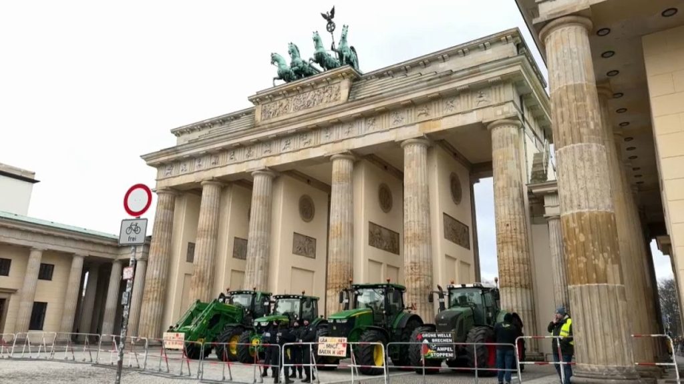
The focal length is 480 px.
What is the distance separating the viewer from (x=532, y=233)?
21016mm

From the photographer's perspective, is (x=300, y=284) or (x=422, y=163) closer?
(x=422, y=163)

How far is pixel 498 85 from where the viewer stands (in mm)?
21047

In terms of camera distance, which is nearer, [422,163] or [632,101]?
[632,101]

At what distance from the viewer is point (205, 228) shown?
28.9m

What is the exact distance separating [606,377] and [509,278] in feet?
36.3

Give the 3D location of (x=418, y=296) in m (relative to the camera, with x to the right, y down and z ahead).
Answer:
(3.21, 4.38, 20.14)

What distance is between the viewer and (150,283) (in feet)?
97.8

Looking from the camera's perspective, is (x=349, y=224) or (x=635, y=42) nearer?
(x=635, y=42)

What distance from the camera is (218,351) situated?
55.2ft

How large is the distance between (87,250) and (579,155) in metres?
35.6

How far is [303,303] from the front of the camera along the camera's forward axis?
18125 mm

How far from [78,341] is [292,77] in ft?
86.5

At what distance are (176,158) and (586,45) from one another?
26.9 m

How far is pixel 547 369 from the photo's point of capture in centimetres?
1506

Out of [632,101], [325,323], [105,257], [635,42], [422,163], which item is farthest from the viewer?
[105,257]

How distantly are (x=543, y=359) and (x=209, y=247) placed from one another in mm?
18881

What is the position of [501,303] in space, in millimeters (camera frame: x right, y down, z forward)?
(6210, 4361, 18734)

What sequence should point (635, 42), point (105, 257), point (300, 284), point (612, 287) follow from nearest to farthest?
point (612, 287), point (635, 42), point (300, 284), point (105, 257)

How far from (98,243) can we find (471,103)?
95.6ft

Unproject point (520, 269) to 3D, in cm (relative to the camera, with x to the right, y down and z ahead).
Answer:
(690, 298, 1856)

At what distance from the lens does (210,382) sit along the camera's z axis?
36.4ft

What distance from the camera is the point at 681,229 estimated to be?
9.45 metres
